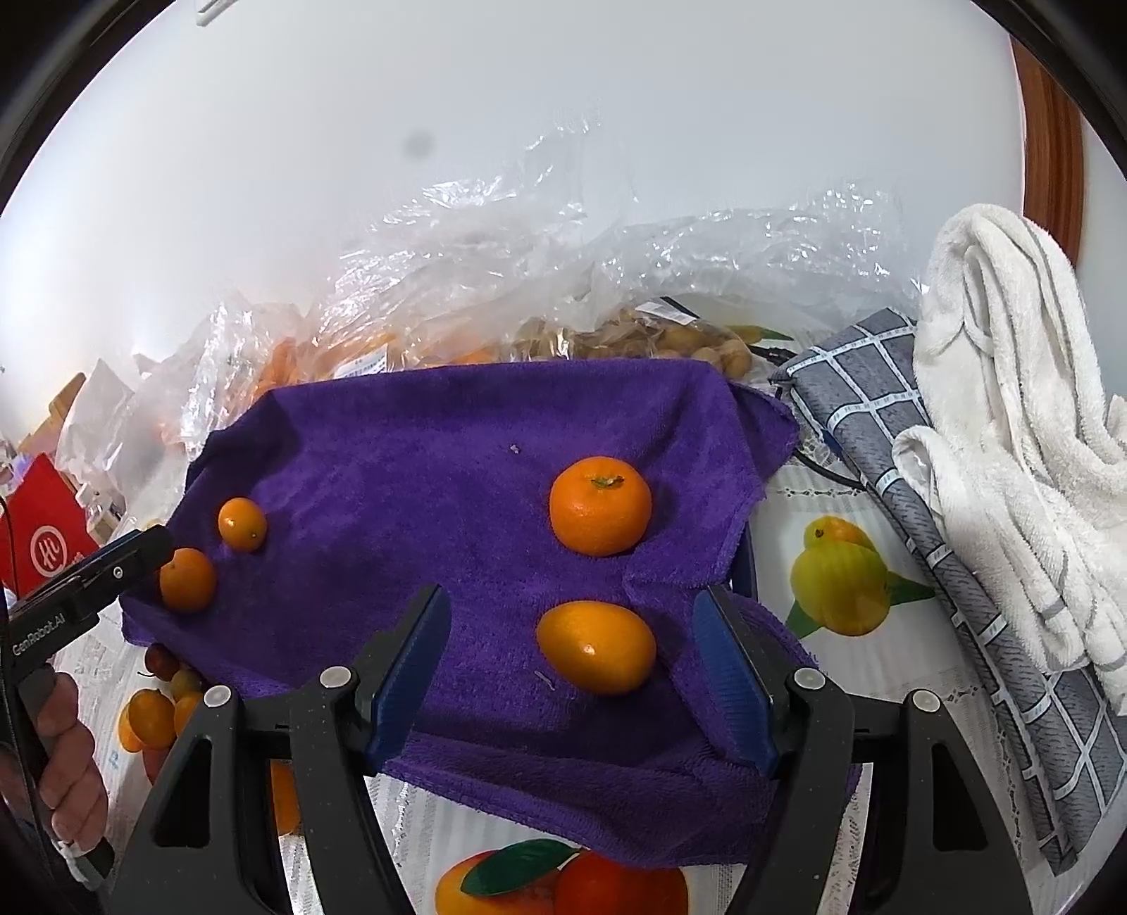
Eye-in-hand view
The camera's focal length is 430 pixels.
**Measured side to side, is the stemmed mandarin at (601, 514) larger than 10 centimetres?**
No

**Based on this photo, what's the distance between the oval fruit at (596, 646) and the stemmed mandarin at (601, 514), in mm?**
~53 millimetres

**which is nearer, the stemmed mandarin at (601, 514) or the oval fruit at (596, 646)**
The oval fruit

